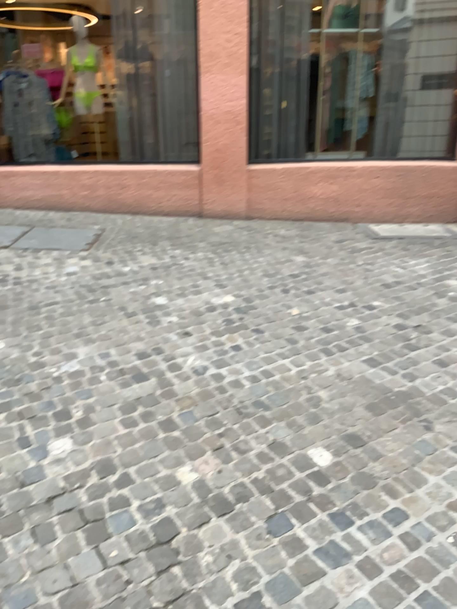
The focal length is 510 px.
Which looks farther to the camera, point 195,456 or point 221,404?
point 221,404

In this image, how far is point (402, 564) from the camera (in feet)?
5.60

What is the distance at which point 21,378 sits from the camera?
2615mm

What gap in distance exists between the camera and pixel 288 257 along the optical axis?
14.3 ft

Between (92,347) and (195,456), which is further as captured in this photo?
(92,347)

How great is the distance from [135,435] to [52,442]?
35 cm

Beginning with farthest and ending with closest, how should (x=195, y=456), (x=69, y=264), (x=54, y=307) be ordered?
(x=69, y=264), (x=54, y=307), (x=195, y=456)

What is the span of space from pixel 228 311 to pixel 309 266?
3.53ft

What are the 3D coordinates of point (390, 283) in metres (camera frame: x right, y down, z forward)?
(1.23, -0.11, 3.86)

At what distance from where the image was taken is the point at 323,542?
1.77 meters

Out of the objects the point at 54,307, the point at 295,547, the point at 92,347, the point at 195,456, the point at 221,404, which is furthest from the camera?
the point at 54,307

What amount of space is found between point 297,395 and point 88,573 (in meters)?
1.28

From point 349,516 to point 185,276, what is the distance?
2.37 metres

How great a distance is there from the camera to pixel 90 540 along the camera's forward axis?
69.3 inches

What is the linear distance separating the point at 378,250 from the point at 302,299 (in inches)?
54.0

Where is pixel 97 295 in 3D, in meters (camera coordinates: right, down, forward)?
(-0.90, -0.02, 3.56)

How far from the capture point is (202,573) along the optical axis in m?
1.65

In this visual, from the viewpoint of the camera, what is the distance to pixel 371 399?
2531 mm

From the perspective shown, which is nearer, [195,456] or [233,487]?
[233,487]

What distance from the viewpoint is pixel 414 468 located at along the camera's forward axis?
2.11m

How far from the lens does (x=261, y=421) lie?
2371 mm

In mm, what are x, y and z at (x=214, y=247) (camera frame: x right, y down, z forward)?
(-119, -450, 4559)

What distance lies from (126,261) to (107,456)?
2284mm
